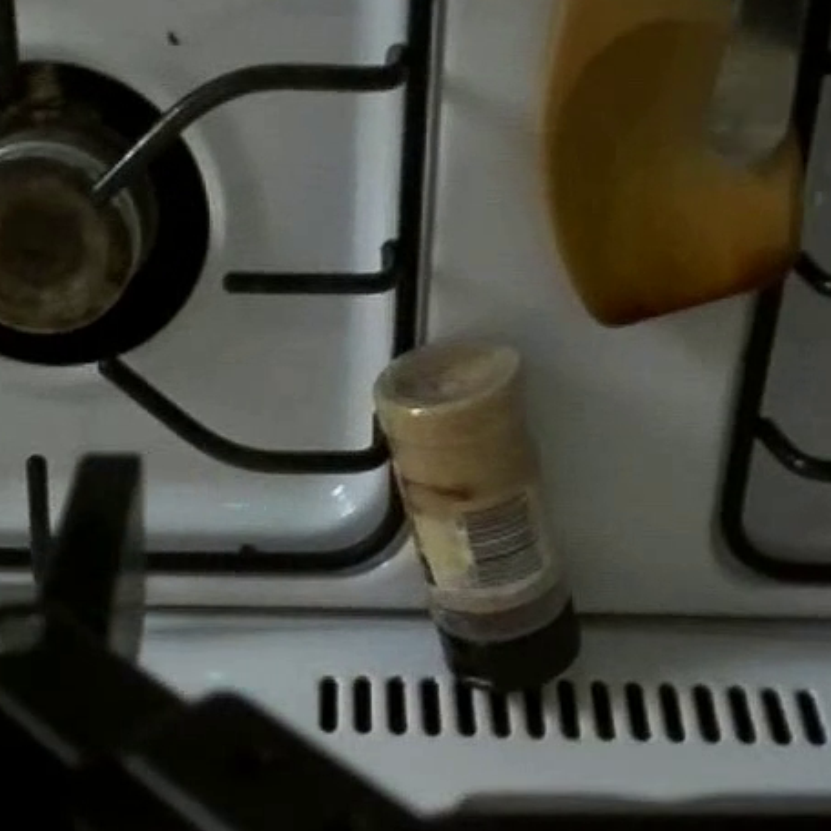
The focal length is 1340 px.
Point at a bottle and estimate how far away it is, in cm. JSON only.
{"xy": [449, 412], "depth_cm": 37.0}
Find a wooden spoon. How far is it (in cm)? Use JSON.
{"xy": [667, 217], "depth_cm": 37.8}
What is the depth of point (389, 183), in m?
0.401
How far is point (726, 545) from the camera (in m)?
0.437
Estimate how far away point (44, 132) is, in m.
0.404
